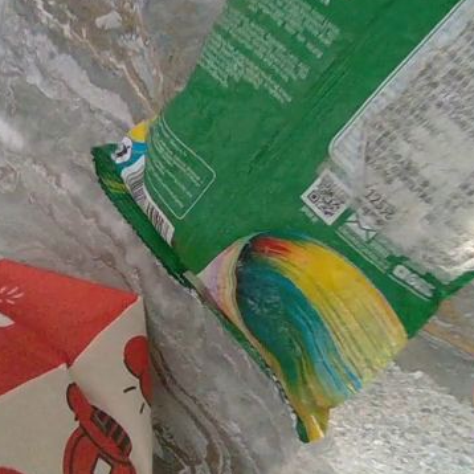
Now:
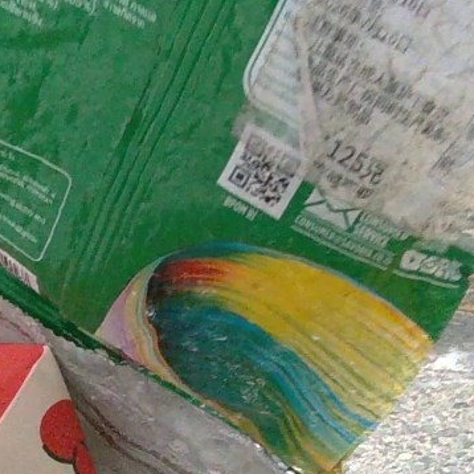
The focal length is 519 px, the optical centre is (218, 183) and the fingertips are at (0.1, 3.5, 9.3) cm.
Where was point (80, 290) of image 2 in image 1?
[199, 244]
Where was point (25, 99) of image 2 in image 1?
[204, 124]
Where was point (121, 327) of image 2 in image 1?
[215, 274]
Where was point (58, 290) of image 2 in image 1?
[185, 241]
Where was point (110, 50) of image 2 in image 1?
[260, 110]
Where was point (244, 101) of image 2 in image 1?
[327, 155]
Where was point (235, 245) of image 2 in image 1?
[300, 235]
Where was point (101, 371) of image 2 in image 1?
[174, 323]
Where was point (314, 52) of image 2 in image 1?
[371, 139]
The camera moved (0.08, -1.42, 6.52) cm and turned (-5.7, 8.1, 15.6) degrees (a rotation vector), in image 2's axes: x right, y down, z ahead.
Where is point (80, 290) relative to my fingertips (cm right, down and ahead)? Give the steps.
Same point in image 1: (199, 244)
Lens distortion: small
Without the rotation = (199, 244) rotated by (5.7, -8.1, -15.6) degrees = (136, 206)
Shift in y = 206 - 290 = -84 px
Pixels from centre = 206 - 183 = 23 px
Depth = (focal length * move down - pixels from centre * move ahead) / shift = (519 * (-1.42) - 23 * 6.52) / (-84) = (-736.98 - 149.96) / (-84) = -886.94 / (-84) = 10.6 cm
Right of the camera = (x - centre x) * depth / focal length = (80 - 218) * 10.6 / 519 = -2.8 cm
Down from the camera = (y - centre y) * depth / focal length = (290 - 183) * 10.6 / 519 = 2.2 cm
From the fingertips = (right, down, depth) - fingertips = (-2.8, 2.2, 10.6) - (0.1, 3.5, 9.3) = (-2.9, -1.3, 1.3) cm
Would the fingertips close on that exact spot? no
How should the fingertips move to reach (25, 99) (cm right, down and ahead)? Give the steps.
Same point in image 1: (204, 124)
Lens distortion: small
Without the rotation = (204, 124) rotated by (5.7, -8.1, -15.6) degrees = (107, 86)
Shift in x = 107 - 25 = 82 px
Pixels from centre = 107 - 218 = -111 px
Depth = (focal length * move right - pixels from centre * move ahead) / shift = (519 * 0.08 - (-111) * 6.52) / 82 = (41.52 - (-723.72)) / 82 = 765.24 / 82 = 9.3 cm
Right of the camera = (x - centre x) * depth / focal length = (25 - 218) * 9.3 / 519 = -3.5 cm
Down from the camera = (y - centre y) * depth / focal length = (99 - 183) * 9.3 / 519 = -1.5 cm
From the fingertips = (right, down, depth) - fingertips = (-3.5, -1.5, 9.3) - (0.1, 3.5, 9.3) = (-3.6, -5.0, 0.0) cm
Would the fingertips close on that exact spot? no
